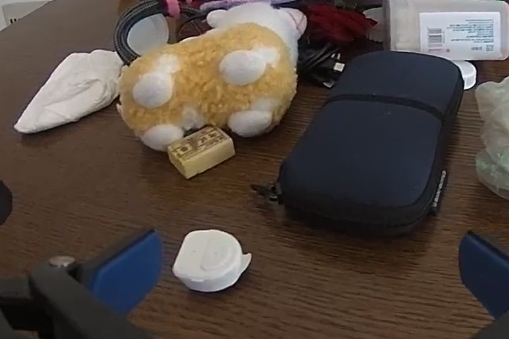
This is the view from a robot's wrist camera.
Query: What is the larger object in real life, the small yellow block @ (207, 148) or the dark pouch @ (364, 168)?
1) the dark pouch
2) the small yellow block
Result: 1)
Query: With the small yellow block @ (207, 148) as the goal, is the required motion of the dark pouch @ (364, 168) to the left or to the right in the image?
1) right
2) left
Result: 2)
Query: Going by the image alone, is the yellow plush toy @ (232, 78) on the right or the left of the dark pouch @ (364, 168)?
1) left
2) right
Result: 1)
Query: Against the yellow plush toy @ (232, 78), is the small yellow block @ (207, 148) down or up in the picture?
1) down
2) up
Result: 1)
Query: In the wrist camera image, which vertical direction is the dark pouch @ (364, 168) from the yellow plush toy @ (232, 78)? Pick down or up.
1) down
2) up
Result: 1)
